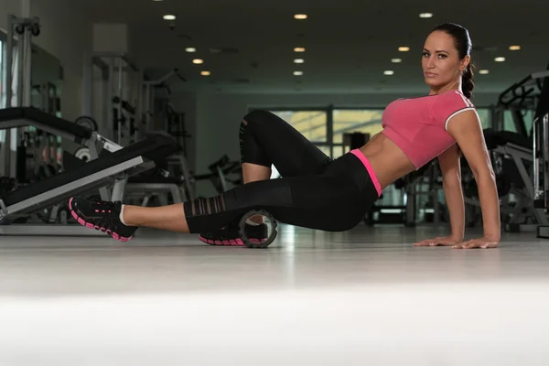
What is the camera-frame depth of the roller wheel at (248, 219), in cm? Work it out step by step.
Opposite edges: (239, 226), (277, 226)
Actual span across the view ~ 12.7 cm
Span in pixels = 277 - 239 = 38 px
Focal length ~ 750 px
Depth = focal length * actual span / span in pixels = 750 * 12.7 / 38 = 250.7 cm
